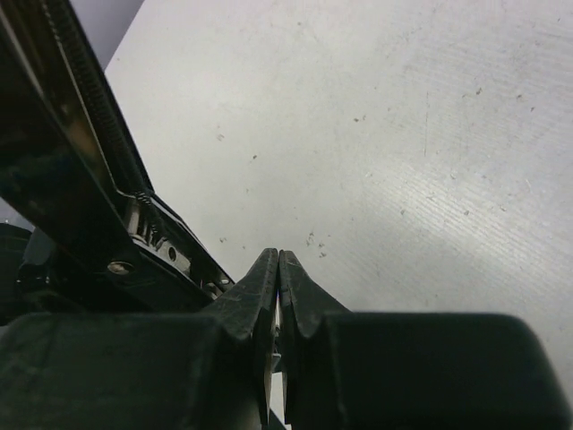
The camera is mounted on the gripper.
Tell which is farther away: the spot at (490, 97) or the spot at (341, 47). The spot at (341, 47).
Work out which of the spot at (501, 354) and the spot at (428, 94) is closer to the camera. The spot at (501, 354).
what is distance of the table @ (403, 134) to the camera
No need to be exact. 0.25 meters.
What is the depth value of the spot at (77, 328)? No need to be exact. 0.03 meters.
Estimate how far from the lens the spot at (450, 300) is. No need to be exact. 0.21 meters.
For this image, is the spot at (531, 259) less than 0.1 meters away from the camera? No.
